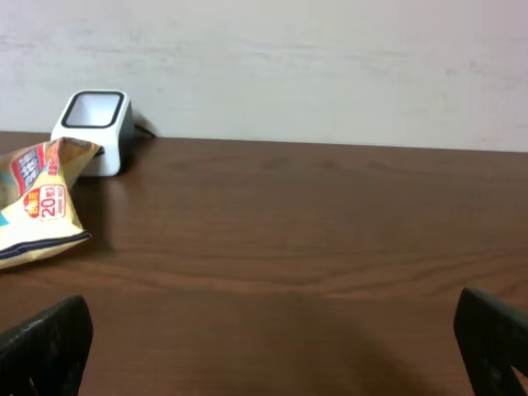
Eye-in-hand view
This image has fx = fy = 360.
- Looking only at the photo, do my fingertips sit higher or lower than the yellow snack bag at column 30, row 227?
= lower
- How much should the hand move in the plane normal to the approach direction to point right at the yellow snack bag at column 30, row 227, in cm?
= left 20.5, down 7.9
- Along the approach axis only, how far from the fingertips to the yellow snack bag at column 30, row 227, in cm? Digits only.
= 19.2
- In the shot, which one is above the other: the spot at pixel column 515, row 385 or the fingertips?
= the fingertips
